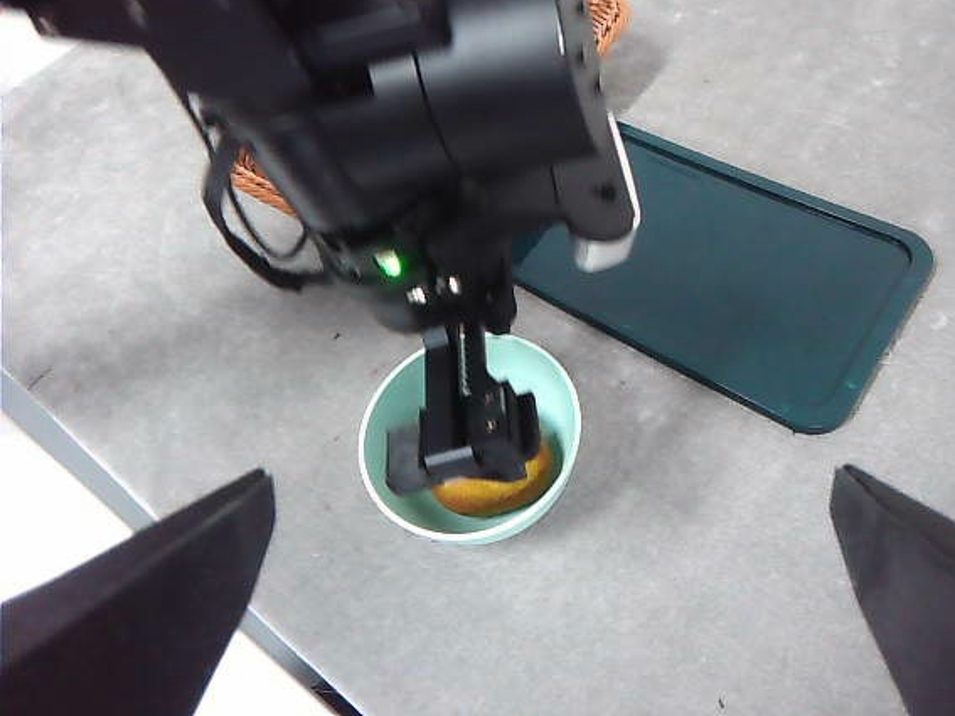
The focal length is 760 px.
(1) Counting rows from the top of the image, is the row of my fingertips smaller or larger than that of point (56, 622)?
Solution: Smaller.
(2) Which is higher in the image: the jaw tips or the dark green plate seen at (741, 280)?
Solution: The dark green plate seen at (741, 280).
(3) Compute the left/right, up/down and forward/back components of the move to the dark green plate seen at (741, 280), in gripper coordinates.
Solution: Right: 12 centimeters / down: 9 centimeters / forward: 36 centimeters.
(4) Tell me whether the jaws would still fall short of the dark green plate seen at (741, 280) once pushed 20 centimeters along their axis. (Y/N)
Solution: Y.
